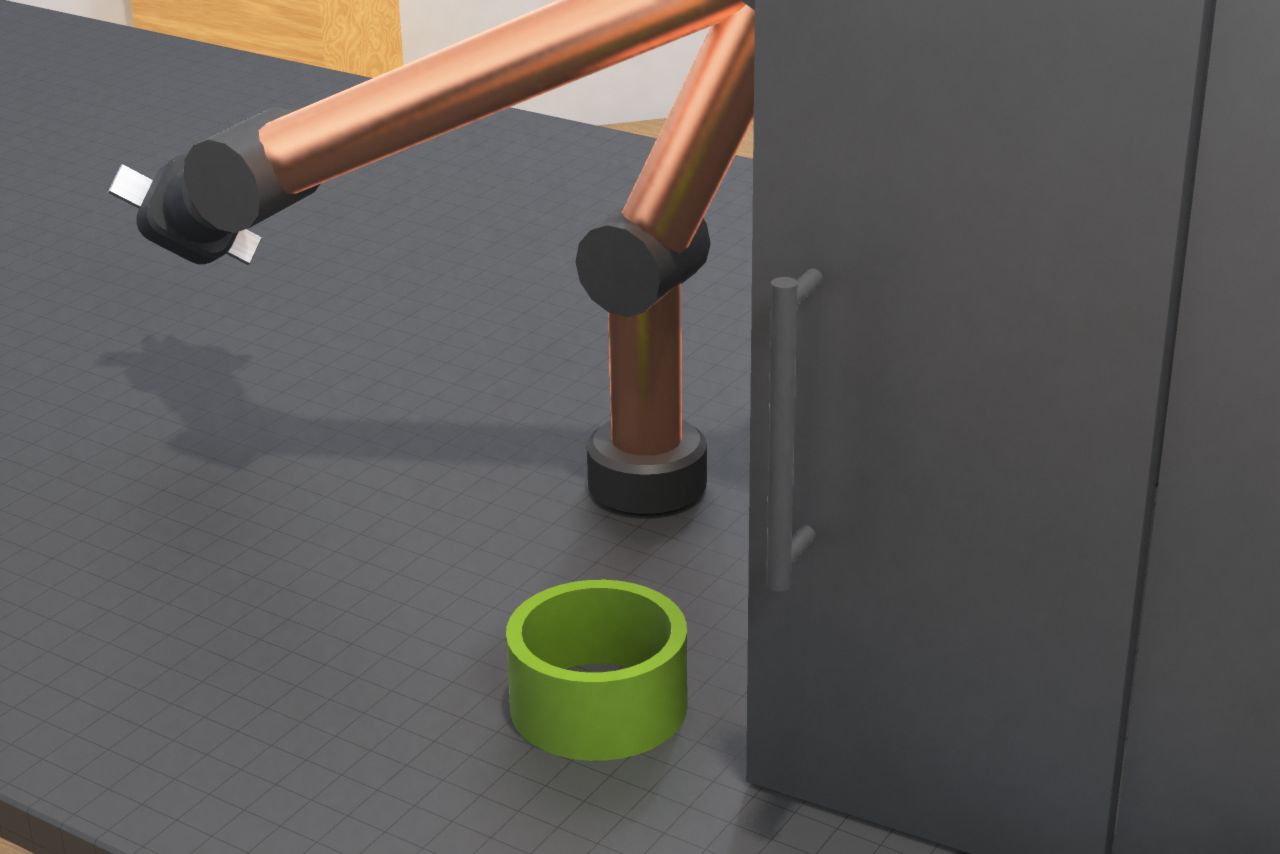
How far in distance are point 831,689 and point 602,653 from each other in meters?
0.180

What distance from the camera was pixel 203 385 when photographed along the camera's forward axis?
1401mm

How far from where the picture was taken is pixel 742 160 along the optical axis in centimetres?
174.7

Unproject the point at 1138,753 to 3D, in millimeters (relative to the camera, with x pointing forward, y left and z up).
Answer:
(907, -218, -142)

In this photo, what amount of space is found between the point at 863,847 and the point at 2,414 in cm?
68.7

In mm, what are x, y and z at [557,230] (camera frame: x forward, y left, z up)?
(1623, 64, 153)

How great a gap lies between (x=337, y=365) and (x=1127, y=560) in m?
0.706

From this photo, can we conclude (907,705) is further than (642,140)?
No

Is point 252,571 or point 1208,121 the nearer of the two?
point 1208,121

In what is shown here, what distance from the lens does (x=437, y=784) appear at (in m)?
1.022

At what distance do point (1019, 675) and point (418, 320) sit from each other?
686 millimetres

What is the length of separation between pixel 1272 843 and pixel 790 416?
0.284 m

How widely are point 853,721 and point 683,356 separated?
0.503m

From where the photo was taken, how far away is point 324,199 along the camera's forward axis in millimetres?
1686

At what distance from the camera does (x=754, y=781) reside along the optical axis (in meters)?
1.013

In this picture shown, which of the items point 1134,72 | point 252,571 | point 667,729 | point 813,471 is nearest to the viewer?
point 1134,72

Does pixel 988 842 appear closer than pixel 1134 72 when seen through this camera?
No

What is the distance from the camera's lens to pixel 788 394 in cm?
86.2

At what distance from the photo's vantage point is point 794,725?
0.985 metres

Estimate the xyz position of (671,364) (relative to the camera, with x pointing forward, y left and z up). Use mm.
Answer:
(1215, -18, 37)

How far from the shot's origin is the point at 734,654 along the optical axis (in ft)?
3.660

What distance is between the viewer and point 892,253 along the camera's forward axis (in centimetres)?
84.8

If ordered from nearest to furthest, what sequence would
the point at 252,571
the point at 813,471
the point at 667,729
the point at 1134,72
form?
the point at 1134,72, the point at 813,471, the point at 667,729, the point at 252,571
